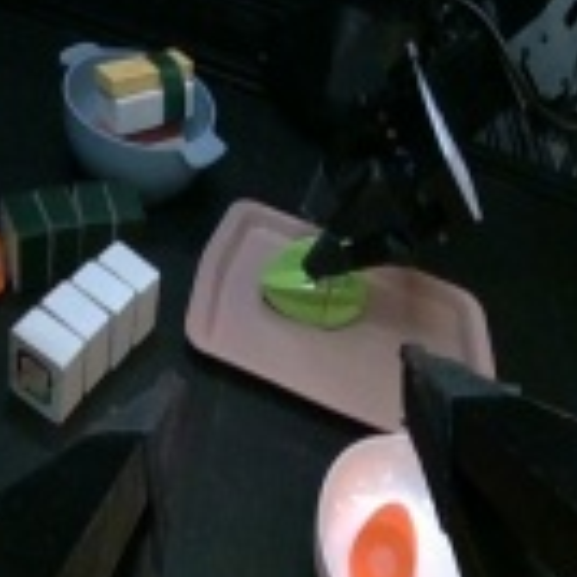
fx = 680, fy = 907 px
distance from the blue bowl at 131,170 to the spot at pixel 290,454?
20.4 centimeters
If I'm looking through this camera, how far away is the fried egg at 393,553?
35.8 centimeters
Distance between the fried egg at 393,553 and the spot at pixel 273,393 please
11.5 centimeters
